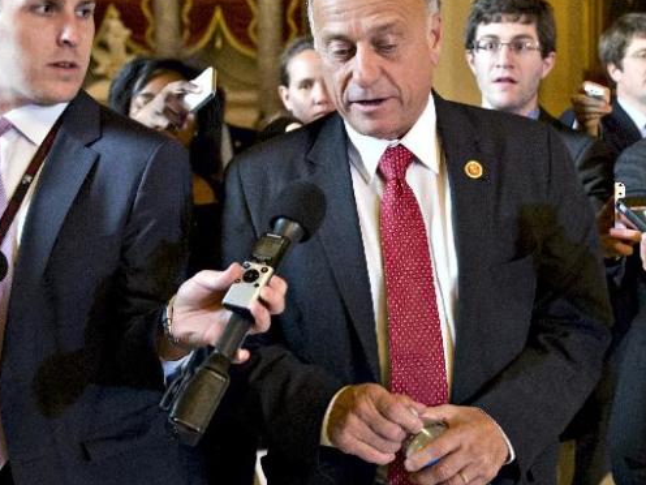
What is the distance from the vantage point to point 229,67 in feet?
33.2

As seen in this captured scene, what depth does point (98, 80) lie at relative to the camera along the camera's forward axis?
9.41m

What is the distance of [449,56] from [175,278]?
6049mm

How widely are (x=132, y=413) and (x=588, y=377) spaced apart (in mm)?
804

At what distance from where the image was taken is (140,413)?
182cm

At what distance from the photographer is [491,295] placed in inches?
66.3

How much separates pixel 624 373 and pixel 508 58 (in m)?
0.96

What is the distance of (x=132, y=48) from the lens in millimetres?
9676

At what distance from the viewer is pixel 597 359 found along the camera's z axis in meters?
1.78

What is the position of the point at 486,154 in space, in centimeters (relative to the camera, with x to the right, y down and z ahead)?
(29, -15, 177)

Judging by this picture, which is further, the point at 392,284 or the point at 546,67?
the point at 546,67

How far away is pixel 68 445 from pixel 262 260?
0.67 meters

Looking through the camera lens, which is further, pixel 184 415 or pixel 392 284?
pixel 392 284

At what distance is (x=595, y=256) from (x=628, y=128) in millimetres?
1680

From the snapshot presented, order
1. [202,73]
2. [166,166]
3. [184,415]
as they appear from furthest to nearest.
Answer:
[202,73] → [166,166] → [184,415]

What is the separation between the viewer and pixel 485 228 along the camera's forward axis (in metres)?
1.70

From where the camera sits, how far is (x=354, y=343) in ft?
5.43

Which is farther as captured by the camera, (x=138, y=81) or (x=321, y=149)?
(x=138, y=81)

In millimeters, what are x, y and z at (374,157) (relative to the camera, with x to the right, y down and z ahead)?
(90, -148, 1752)

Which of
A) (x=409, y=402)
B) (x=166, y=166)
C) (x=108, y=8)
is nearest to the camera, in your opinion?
(x=409, y=402)

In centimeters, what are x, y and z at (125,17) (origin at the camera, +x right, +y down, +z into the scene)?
(-187, -214, 967)

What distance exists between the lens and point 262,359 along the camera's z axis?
1.67m

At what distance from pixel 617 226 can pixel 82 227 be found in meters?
1.14
